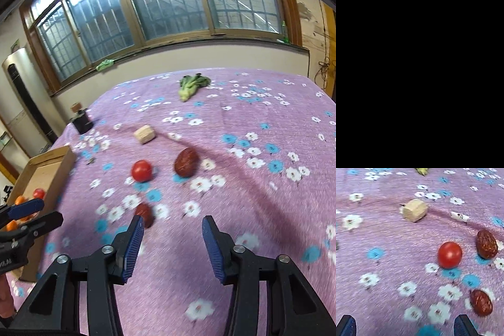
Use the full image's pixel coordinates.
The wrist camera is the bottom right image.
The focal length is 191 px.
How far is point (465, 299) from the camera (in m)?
0.20
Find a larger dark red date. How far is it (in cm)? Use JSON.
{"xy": [486, 244], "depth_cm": 23.0}
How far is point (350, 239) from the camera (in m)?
0.24
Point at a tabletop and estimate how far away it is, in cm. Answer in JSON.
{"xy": [383, 301], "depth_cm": 19.6}
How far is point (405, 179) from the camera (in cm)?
34.9
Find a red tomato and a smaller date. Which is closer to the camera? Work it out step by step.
Red tomato: at (449, 255), depth ≈ 21.2 cm
Smaller date: at (481, 302), depth ≈ 18.7 cm
Depths: 18.7 < 21.2
Closer to the camera: smaller date
